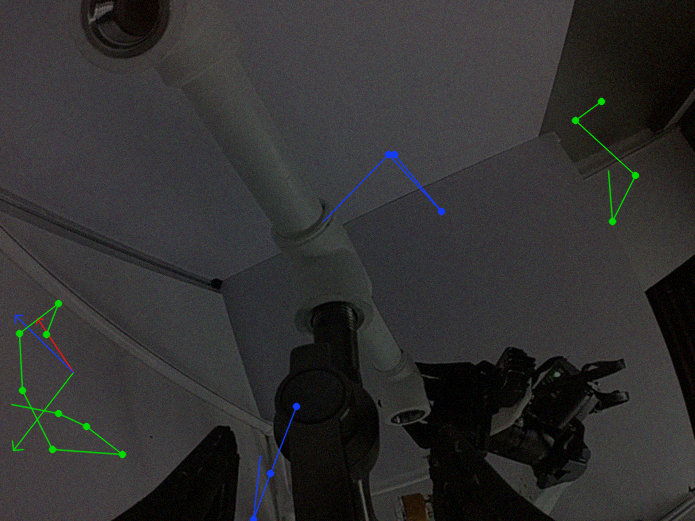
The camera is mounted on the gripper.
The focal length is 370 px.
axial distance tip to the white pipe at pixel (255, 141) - 3 inches
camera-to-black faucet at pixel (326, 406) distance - 3 inches
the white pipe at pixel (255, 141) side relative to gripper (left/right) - left
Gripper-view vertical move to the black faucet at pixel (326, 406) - up
